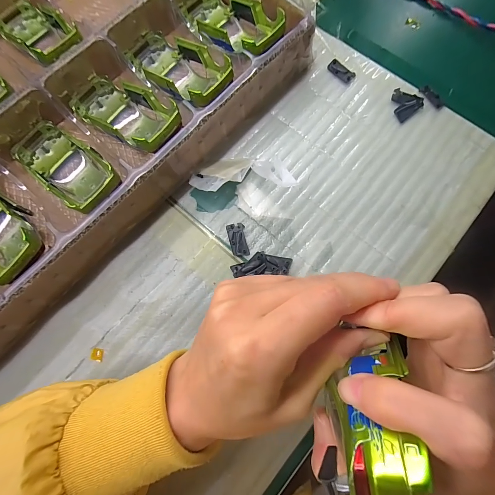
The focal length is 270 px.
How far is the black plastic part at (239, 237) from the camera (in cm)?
27.3
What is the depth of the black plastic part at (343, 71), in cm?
31.1
